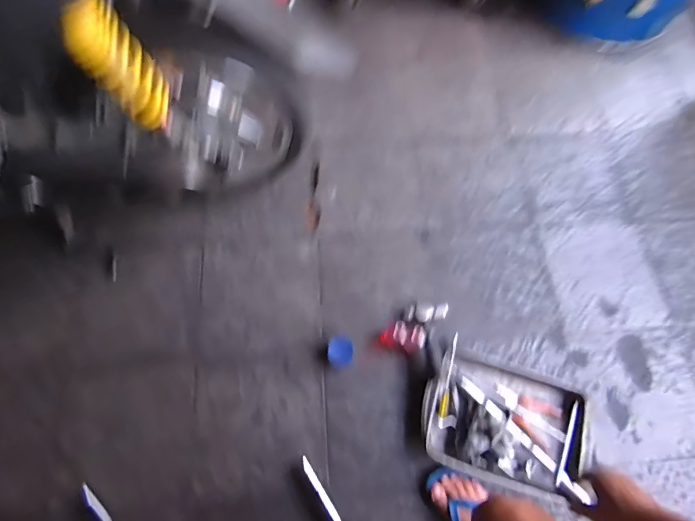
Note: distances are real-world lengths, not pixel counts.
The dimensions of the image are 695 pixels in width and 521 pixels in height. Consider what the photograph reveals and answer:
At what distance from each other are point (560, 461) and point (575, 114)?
38.04 inches

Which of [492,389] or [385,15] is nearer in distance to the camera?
[492,389]

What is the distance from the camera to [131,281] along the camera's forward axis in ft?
3.153

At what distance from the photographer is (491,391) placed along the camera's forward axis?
893 millimetres

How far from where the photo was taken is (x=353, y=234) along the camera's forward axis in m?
1.048

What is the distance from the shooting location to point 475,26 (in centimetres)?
126.3

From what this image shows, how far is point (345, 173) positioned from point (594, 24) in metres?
0.959

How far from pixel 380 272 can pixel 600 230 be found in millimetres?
605

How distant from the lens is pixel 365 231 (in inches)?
41.35

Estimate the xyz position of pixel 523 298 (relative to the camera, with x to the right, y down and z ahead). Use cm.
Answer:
(44.3, 9.7, 99.0)

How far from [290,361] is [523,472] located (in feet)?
1.856

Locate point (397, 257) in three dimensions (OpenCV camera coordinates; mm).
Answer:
(130, -6, 1028)

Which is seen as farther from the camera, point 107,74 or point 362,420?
point 362,420

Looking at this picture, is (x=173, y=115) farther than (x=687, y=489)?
No

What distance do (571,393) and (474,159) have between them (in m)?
0.648

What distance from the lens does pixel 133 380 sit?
88.6 cm

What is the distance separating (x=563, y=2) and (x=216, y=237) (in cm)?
130.1

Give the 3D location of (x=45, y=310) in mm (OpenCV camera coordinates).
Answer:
(-727, 122, 951)

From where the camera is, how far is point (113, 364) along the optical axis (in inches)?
34.71

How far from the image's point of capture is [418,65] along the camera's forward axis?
1235 millimetres

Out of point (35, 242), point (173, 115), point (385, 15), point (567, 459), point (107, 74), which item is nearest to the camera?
point (107, 74)

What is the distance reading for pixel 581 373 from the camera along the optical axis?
92.8 cm

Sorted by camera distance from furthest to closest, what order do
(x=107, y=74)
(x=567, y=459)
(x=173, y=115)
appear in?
1. (x=567, y=459)
2. (x=173, y=115)
3. (x=107, y=74)
